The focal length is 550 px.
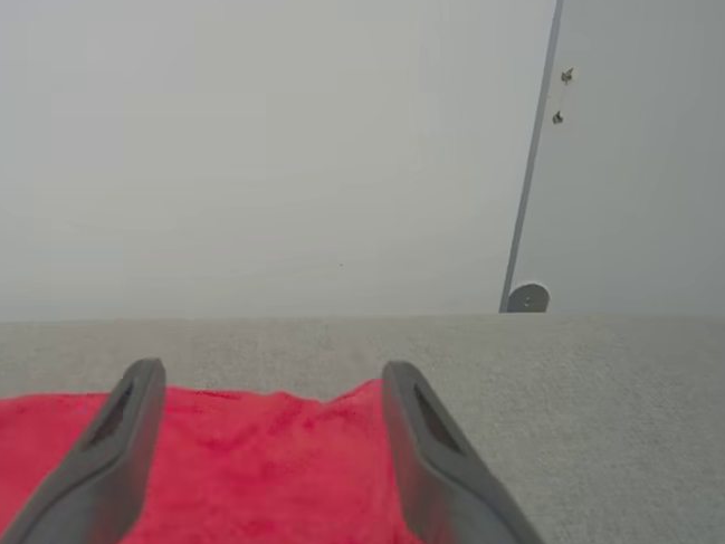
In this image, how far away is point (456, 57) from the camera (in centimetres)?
49.4

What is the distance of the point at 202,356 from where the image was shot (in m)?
0.323

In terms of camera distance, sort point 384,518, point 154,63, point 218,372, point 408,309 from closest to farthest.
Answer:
1. point 384,518
2. point 218,372
3. point 154,63
4. point 408,309

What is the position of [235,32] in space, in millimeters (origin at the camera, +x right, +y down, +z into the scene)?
(-107, -202, 455)

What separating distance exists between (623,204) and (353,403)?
1.419 feet

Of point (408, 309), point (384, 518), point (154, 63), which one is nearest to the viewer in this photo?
point (384, 518)

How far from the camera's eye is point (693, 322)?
1.313ft

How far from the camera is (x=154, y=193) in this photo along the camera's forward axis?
50.4 cm

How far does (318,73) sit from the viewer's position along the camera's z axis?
481mm

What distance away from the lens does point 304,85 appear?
48.4 cm

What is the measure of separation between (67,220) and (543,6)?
466 millimetres

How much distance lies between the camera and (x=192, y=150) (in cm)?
49.2

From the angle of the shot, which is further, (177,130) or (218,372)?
(177,130)

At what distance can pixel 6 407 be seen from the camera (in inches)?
9.91

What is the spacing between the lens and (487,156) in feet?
1.766

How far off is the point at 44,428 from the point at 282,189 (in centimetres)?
32.6

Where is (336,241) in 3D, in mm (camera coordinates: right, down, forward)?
(-26, -30, 551)

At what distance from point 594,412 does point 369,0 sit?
1.162ft

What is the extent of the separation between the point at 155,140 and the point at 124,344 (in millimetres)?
228

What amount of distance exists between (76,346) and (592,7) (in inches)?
19.64

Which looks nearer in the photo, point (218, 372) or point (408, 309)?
point (218, 372)

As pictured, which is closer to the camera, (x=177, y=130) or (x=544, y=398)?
(x=544, y=398)

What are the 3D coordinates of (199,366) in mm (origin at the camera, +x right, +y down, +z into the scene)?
(-95, 56, 312)
